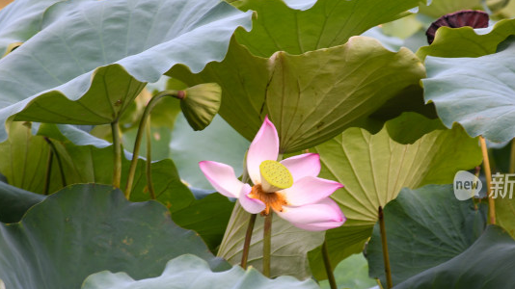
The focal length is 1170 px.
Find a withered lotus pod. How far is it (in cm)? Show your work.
Pixel: (458, 21)
Opposite edges: (426, 29), (487, 14)
Size in the image = √((487 − 426)² + (29 − 14)²) = 63 px
Actual size ≈ 10.1 cm
Distance from the camera = focal length × actual size ÷ size in the image = 1170 × 10.1 ÷ 63 = 187.6 cm
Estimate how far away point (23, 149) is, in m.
2.035
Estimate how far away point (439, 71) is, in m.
1.691
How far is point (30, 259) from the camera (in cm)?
166.2
